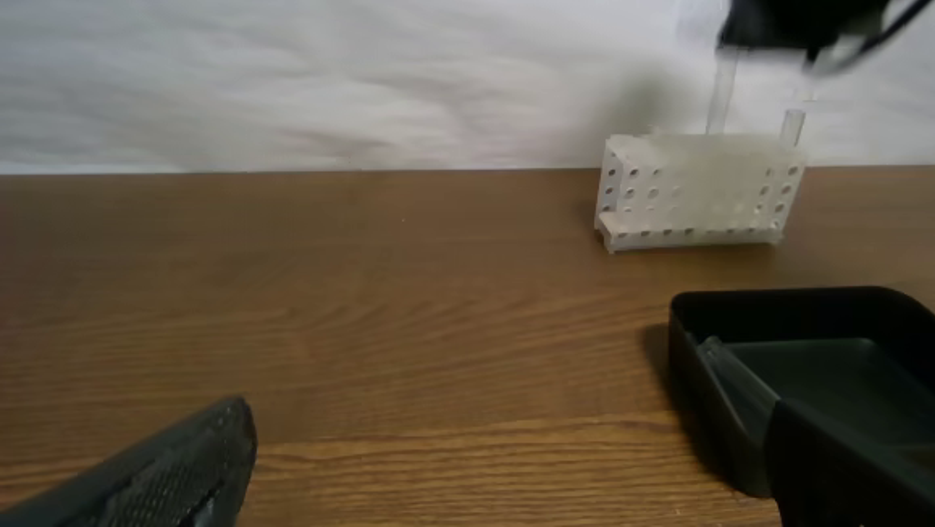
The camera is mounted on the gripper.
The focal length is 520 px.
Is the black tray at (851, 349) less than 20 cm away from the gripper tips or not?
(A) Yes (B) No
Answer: (B) No
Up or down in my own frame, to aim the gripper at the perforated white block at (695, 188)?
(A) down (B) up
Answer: (A) down
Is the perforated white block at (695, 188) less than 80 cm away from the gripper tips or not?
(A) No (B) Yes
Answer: (B) Yes
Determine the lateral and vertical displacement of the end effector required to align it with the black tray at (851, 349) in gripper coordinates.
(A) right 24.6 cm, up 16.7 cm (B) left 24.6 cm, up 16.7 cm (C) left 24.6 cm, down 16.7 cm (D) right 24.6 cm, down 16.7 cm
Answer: (D) right 24.6 cm, down 16.7 cm
